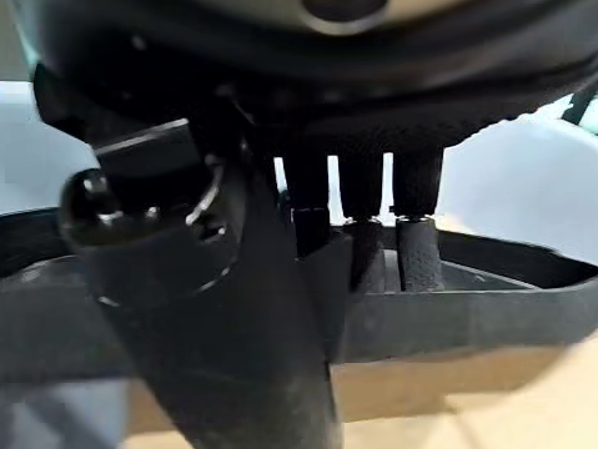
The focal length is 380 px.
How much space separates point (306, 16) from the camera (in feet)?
0.163

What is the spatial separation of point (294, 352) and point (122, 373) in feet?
0.161

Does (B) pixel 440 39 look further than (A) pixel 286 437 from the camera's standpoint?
No

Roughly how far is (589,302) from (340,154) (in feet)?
0.396

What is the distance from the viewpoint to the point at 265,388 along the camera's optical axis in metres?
0.068

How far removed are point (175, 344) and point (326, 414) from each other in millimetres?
38

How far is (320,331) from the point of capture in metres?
0.081

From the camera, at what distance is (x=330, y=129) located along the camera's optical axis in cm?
6.4

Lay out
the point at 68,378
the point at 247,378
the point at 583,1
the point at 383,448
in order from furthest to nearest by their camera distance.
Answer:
the point at 383,448
the point at 68,378
the point at 247,378
the point at 583,1

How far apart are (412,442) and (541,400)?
0.056 meters

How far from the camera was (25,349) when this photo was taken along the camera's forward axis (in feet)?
0.285

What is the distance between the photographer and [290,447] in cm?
7.6

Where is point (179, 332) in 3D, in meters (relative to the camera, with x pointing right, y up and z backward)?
(-0.019, -0.017, -0.061)

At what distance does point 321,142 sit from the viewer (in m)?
0.066

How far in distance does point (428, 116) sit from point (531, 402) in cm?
12.7

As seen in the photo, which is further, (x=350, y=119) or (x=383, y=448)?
(x=383, y=448)

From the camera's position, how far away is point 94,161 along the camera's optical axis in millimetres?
215

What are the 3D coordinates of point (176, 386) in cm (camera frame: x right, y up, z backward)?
(-2.1, -2.8, -6.5)

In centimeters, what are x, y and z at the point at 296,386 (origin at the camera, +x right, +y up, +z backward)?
(0.0, -3.2, -7.1)

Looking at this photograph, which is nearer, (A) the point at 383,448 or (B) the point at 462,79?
(B) the point at 462,79

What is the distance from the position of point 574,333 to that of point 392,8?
13.6 centimetres

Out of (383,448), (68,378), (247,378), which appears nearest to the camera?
(247,378)

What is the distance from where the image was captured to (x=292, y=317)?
6.9 cm
